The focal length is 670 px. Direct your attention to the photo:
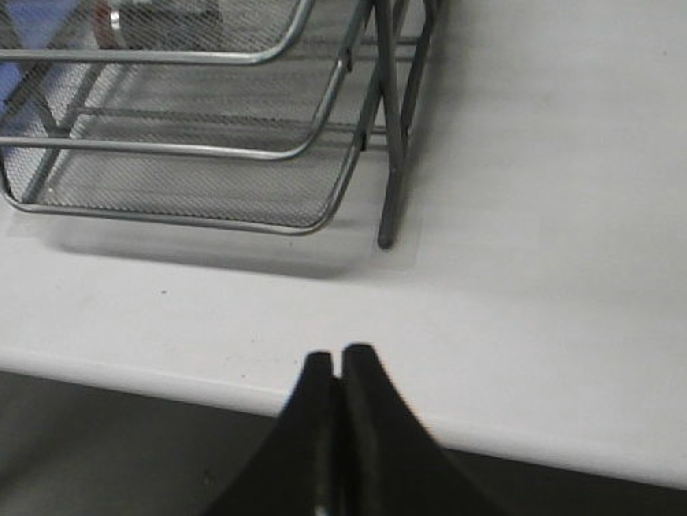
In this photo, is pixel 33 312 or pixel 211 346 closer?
pixel 211 346

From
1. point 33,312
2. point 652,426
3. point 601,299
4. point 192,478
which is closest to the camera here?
point 652,426

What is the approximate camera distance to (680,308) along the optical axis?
38.7cm

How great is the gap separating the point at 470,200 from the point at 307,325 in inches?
5.48

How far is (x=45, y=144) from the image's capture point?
0.41 meters

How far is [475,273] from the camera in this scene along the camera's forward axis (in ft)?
1.38

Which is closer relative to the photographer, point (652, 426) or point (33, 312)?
point (652, 426)

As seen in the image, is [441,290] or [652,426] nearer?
[652,426]

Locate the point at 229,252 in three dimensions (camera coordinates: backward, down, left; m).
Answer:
(-0.462, -0.004, 0.079)

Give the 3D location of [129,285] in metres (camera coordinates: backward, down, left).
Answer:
(-0.460, 0.018, 0.146)

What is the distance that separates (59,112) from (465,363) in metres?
0.36

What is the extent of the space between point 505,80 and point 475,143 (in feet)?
0.23

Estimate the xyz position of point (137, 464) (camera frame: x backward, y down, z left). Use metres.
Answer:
(-1.224, 0.365, 0.366)

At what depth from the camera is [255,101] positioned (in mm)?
540

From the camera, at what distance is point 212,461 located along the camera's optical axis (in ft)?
3.95

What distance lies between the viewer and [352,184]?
48.0 centimetres

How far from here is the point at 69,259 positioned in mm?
484

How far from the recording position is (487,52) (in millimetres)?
538

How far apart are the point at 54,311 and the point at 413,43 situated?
33.8cm

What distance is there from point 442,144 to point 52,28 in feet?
0.88

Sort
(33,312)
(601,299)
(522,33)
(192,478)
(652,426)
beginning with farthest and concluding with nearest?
(192,478) → (522,33) → (33,312) → (601,299) → (652,426)

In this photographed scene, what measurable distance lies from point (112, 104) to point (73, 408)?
0.91 meters

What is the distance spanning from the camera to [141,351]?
427 mm
